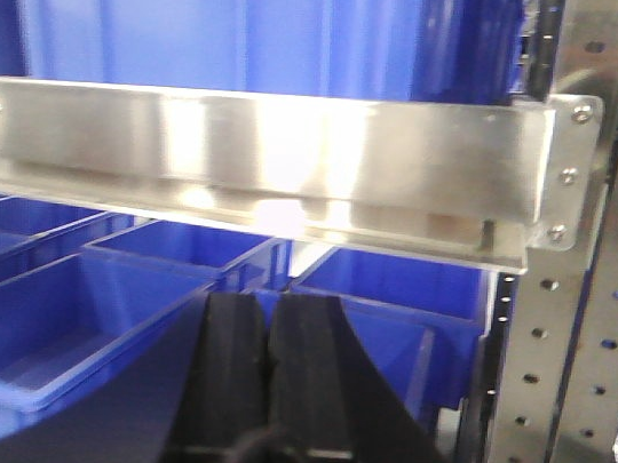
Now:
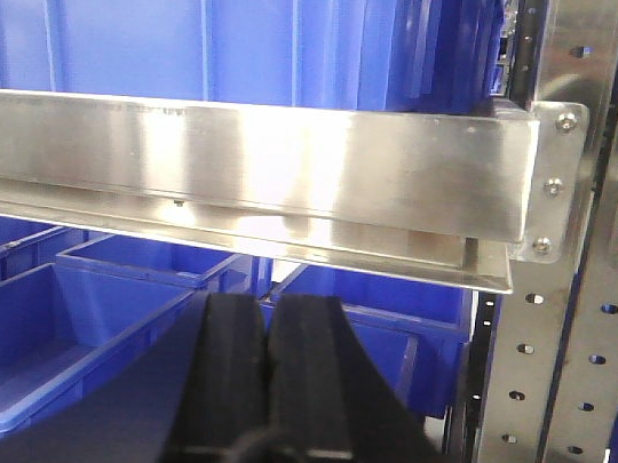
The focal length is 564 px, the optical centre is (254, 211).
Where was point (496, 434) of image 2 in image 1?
[510, 418]
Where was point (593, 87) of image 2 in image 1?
[608, 81]
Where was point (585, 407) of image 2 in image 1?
[597, 391]
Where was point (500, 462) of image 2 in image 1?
[514, 444]
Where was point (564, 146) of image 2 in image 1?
[579, 137]
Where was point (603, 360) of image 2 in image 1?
[615, 345]
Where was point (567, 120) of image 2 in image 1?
[582, 112]
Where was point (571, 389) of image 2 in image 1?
[584, 373]
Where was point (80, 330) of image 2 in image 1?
[104, 319]
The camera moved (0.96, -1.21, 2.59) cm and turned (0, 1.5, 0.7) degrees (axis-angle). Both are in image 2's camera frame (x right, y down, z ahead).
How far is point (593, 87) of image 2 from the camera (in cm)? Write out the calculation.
Match in image 1: (608, 81)
Lens distortion: small
With the camera's turn undone = (608, 81) rotated by (0, -1.5, -0.7) degrees = (586, 79)
Disparity in y = 79 - 87 = -8 px, too small to triangulate
Depth by eye: about 40.1 cm
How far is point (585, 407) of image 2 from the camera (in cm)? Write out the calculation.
Match in image 1: (597, 391)
Lens distortion: small
With the camera's turn undone = (597, 391) rotated by (0, -1.5, -0.7) degrees = (579, 384)
Disparity in y = 384 - 407 = -23 px
Pixels from centre = 384 - 211 = 173 px
Depth = (focal length * move down - pixels from centre * move ahead) / disparity = (564 * (-1.21) - 173 * 2.59) / (-23) = (-682.44 - 448.07) / (-23) = -1130.51 / (-23) = 49.2 cm
